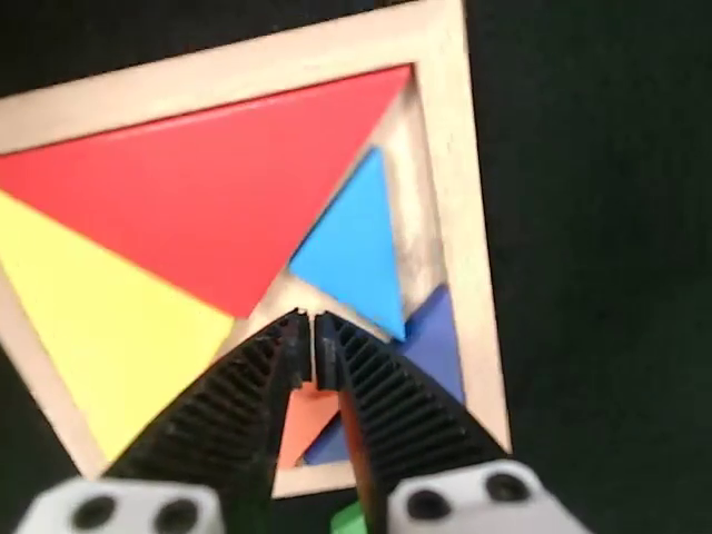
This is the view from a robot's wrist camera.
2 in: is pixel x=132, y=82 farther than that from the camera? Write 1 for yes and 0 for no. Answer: 1
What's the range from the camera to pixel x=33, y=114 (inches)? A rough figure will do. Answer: Somewhere near 4 in.
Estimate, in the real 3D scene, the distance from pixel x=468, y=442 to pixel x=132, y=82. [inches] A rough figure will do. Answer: roughly 4 in
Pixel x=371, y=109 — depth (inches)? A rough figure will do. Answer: The depth is 4 in.
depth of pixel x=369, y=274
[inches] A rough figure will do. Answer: Close to 5 in.
